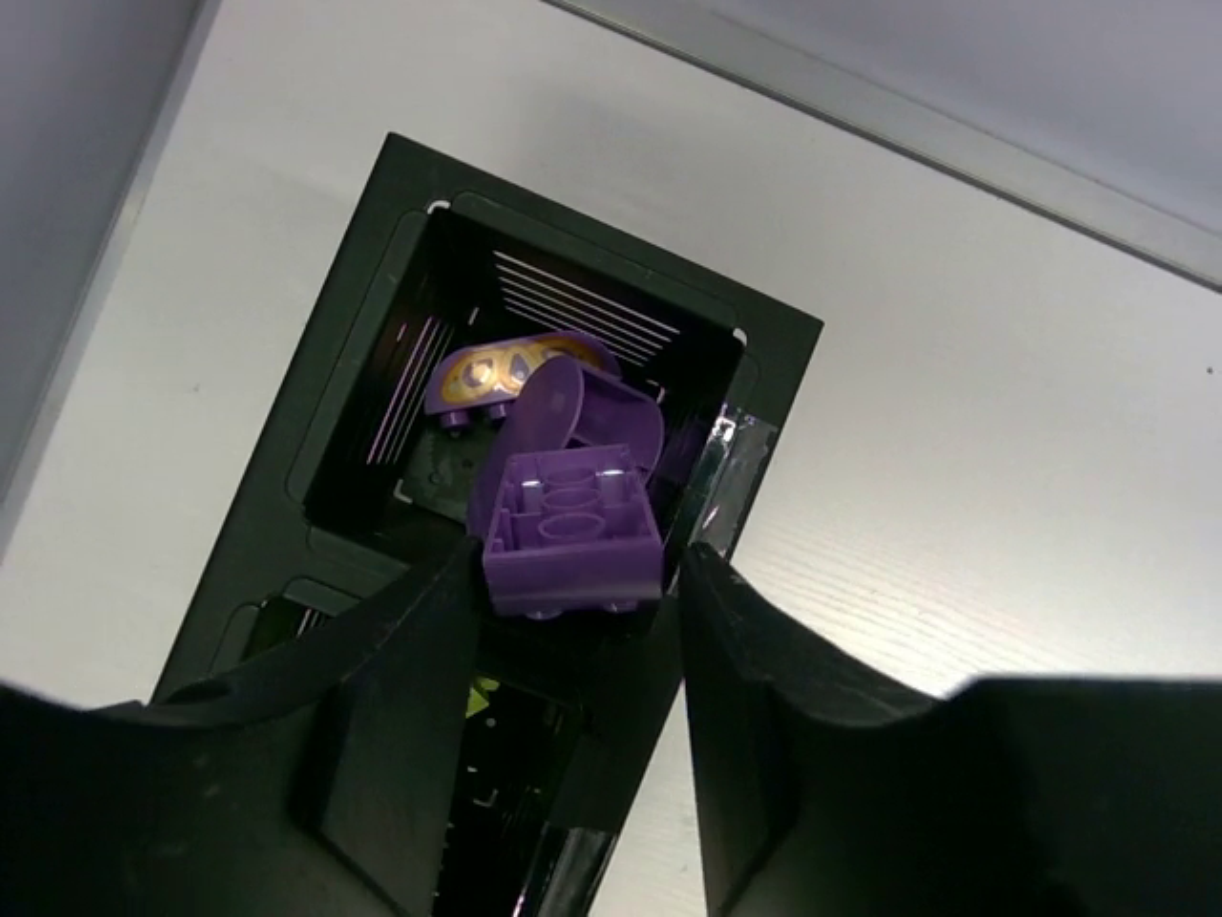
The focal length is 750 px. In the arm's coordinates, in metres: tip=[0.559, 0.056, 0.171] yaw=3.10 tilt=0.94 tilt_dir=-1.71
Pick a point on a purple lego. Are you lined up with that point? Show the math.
Purple lego: at (575, 526)
Spot straight below the gripper: (575, 555)
Gap right in the image: about -0.001 m
Gap up in the image: about 0.006 m
Image right, in the arm's axes = (cos(yaw), sin(yaw)) = (cos(3.10), sin(3.10)) = (-0.999, 0.042)
Image up, in the arm's axes = (-sin(yaw), cos(yaw)) = (-0.042, -0.999)
Move = gap right * image right + gap up * image up = -0.001 * (-0.999, 0.042) + 0.006 * (-0.042, -0.999) = (0.001, -0.006) m
Target = tip + move = (0.559, 0.056) + (0.001, -0.006) = (0.560, 0.050) m
Distance to move = sqrt(0.001^2 + (-0.006)^2) = 0.006 m
Lined up (within 0.02 m)? 0.006 < 0.02, so yes
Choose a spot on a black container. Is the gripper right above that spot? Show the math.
Black container: at (575, 230)
Spot straight below the gripper: (575, 555)
Gap right in the image: about 0.000 m
Gap up in the image: about 0.070 m
Image right, in the arm's axes = (cos(yaw), sin(yaw)) = (cos(3.10), sin(3.10)) = (-0.999, 0.042)
Image up, in the arm's axes = (-sin(yaw), cos(yaw)) = (-0.042, -0.999)
Move = gap right * image right + gap up * image up = 0.000 * (-0.999, 0.042) + 0.070 * (-0.042, -0.999) = (-0.003, -0.070) m
Target = tip + move = (0.559, 0.056) + (-0.003, -0.070) = (0.556, -0.014) m
Distance to move = sqrt((-0.003)^2 + (-0.070)^2) = 0.070 m
Lined up (within 0.02 m)? 0.070 >= 0.02, so no
